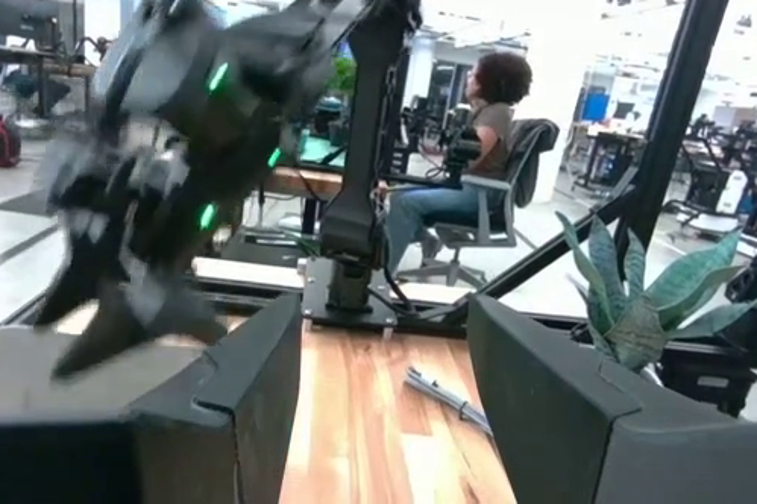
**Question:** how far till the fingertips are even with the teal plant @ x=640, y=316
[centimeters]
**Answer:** Still 29.2 cm.

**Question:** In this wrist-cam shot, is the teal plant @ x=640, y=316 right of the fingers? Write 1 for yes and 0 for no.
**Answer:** 1

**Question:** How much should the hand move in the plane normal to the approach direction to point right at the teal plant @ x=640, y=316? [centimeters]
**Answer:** Shift 24.9 cm to the right and 16.4 cm down.

